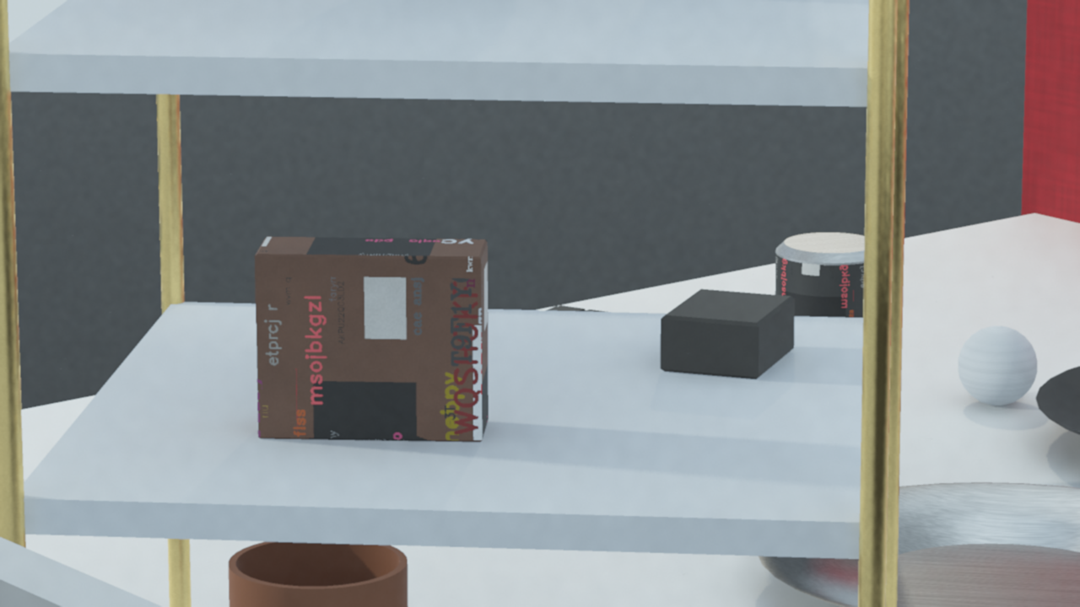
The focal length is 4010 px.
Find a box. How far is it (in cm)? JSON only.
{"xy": [372, 339], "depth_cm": 145.6}
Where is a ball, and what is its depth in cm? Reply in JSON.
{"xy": [997, 365], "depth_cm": 213.9}
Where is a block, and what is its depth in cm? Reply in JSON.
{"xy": [727, 334], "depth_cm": 154.8}
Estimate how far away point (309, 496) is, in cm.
139.6
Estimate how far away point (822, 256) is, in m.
1.922
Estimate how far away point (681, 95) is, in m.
1.336
